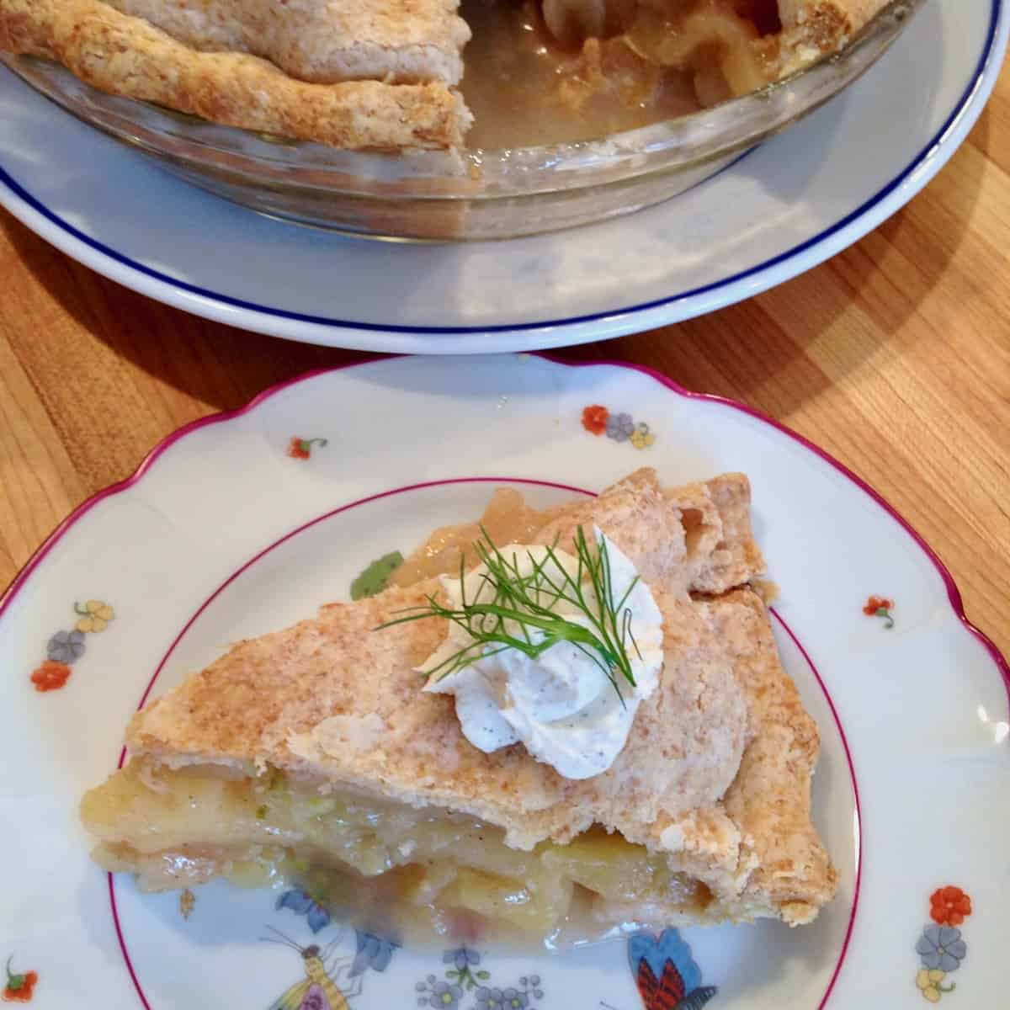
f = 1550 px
nearer the camera? the spot at pixel <188, 753> or the spot at pixel <875, 130>
=> The spot at pixel <188, 753>.
nearer the camera? the spot at pixel <851, 138> or the green herb garnish
=> The green herb garnish.
nearer the camera? the spot at pixel <697, 72> or the golden brown crust @ <662, 773>
=> The golden brown crust @ <662, 773>.
